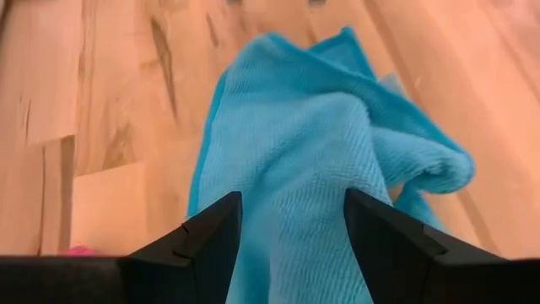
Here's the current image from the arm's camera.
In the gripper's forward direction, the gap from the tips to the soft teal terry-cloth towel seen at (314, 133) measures 0.021m.
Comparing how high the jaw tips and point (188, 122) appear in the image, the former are lower.
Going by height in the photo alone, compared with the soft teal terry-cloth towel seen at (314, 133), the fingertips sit lower.
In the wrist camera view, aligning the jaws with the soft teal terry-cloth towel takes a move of 0.008m to the right and 0.023m up.
